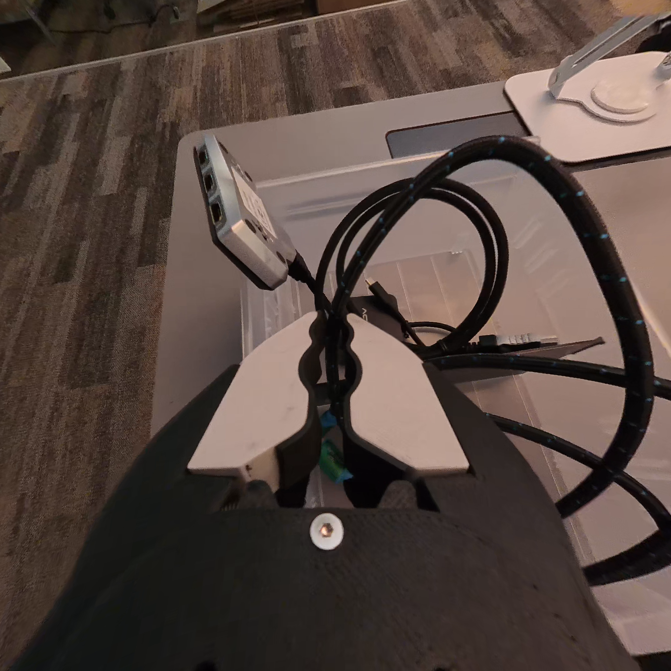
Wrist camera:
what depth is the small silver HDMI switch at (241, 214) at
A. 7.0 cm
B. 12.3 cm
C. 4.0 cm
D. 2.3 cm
B.

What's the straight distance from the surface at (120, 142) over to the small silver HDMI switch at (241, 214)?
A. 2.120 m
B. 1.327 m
A.

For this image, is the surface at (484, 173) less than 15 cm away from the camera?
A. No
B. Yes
A.

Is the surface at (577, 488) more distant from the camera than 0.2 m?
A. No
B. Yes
A.

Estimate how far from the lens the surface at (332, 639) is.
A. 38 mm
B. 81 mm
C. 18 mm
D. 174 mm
A.

